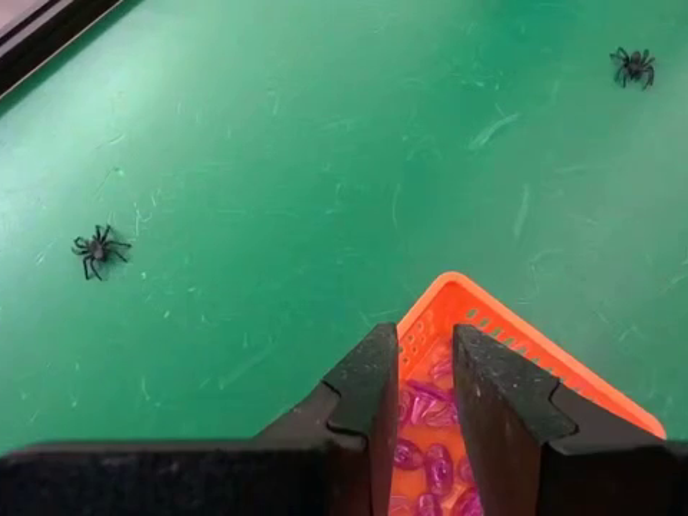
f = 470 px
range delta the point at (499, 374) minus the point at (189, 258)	-20.4 cm.
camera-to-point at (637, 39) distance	29.7 cm.
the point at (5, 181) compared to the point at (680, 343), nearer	The point at (680, 343).
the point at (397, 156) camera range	28.7 cm.
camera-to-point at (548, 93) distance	29.1 cm.
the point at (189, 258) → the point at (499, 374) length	23.5 cm.
